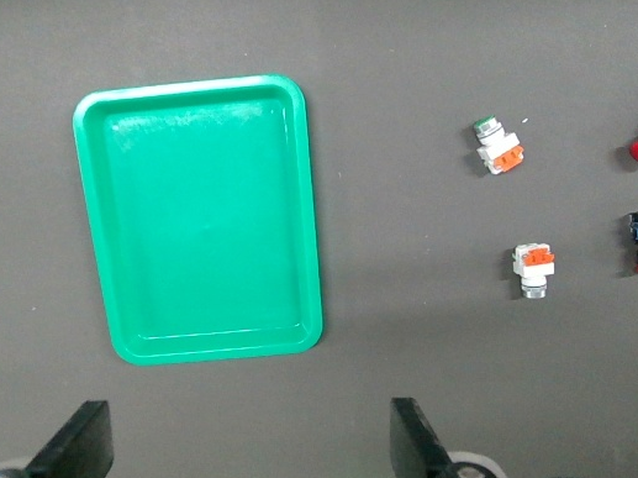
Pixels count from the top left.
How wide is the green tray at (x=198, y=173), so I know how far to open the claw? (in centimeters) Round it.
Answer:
26 cm
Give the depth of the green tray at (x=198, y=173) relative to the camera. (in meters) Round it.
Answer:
0.58 m
